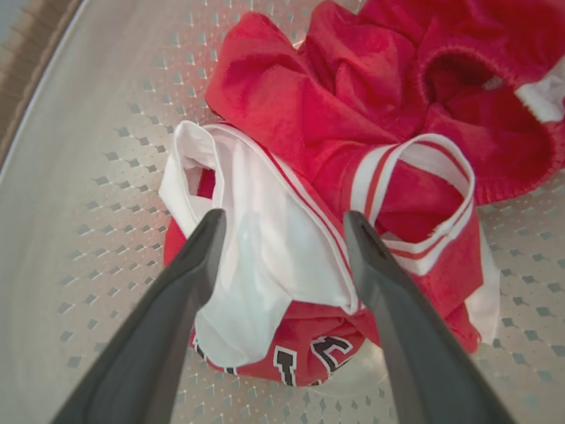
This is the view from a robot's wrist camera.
measured distance pixel column 524, row 348 to the basket near column 71, row 176 ... 22.0 centimeters
distance from camera to the basket near column 71, row 176 ... 11.7 centimeters
pixel column 454, row 203 z-depth ... 14.3 centimeters
camera-to-clothing near column 312, row 104 distance ... 14.4 centimeters
front-most of pixel column 524, row 348, pixel column 154, row 259 ... Pixel column 524, row 348
pixel column 76, row 186 range from camera ... 12.1 centimeters
distance camera to pixel column 211, row 92 ... 14.5 centimeters
